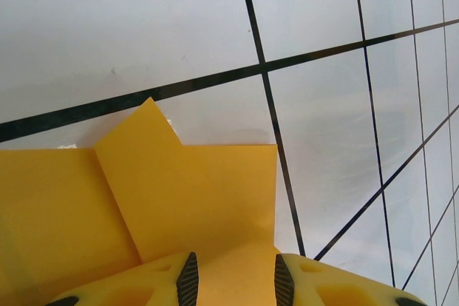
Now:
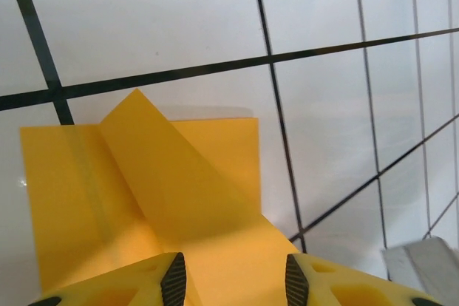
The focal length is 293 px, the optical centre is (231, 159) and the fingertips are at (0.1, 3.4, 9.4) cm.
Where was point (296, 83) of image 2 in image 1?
[293, 94]
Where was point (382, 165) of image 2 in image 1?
[386, 176]
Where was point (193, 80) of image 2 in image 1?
[175, 101]
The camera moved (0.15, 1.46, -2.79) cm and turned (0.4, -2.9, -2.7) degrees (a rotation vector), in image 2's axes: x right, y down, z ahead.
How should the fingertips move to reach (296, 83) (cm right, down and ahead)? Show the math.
In image 1: (293, 94)
Lens distortion: small
Without the rotation = (293, 94) rotated by (-0.4, 2.9, 2.7) degrees = (312, 99)
Shift in x = 312 - 296 = 16 px
Pixels from centre = 312 - 231 = 81 px
Depth = (focal length × move right - pixels from centre × move ahead) / shift = (293 × 0.15 - 81 × (-2.79)) / 16 = (43.95 - (-225.99)) / 16 = 269.94 / 16 = 16.9 cm
Right of the camera = (x - centre x) × depth / focal length = (296 - 231) × 16.9 / 293 = 3.7 cm
Down from the camera = (y - centre y) × depth / focal length = (83 - 159) × 16.9 / 293 = -4.4 cm
Offset = (right, down, depth) - fingertips = (3.7, -4.4, 16.9) - (0.1, 3.4, 9.4) = (3.6, -7.8, 7.5) cm
If I closed now, would that point be between the fingertips? no
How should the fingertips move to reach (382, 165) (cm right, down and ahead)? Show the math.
In image 1: (386, 176)
Lens distortion: small
Without the rotation = (386, 176) rotated by (-0.4, 2.9, 2.7) degrees = (405, 186)
Shift in x = 405 - 382 = 23 px
Pixels from centre = 405 - 231 = 174 px
Depth = (focal length × move right - pixels from centre × move ahead) / shift = (293 × 0.15 - 174 × (-2.79)) / 23 = (43.95 - (-485.46)) / 23 = 529.41 / 23 = 23.0 cm
Right of the camera = (x - centre x) × depth / focal length = (382 - 231) × 23.0 / 293 = 11.9 cm
Down from the camera = (y - centre y) × depth / focal length = (165 - 159) × 23.0 / 293 = 0.5 cm
Offset = (right, down, depth) - fingertips = (11.9, 0.5, 23.0) - (0.1, 3.4, 9.4) = (11.8, -2.9, 13.6) cm
If I closed now, would that point be between the fingertips? no
